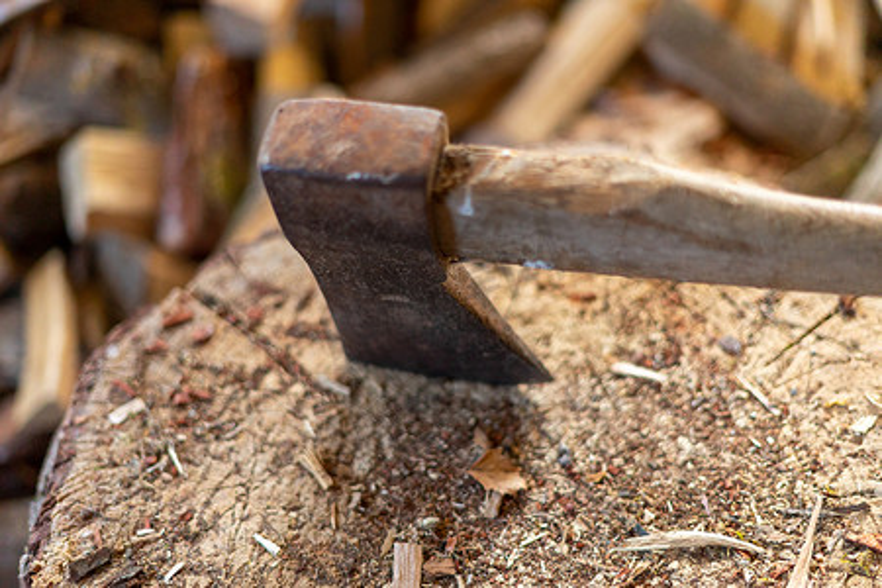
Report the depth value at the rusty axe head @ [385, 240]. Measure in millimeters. It's roughly 455 millimeters from the lens.
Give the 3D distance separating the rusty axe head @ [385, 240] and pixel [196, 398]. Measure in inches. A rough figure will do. roughly 6 inches
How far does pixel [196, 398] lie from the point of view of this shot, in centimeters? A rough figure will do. 53 centimeters.
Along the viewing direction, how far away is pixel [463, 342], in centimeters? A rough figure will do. About 51 centimeters.
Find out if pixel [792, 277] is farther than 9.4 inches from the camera yes
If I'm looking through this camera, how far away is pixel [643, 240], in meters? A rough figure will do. Close to 0.44 meters.
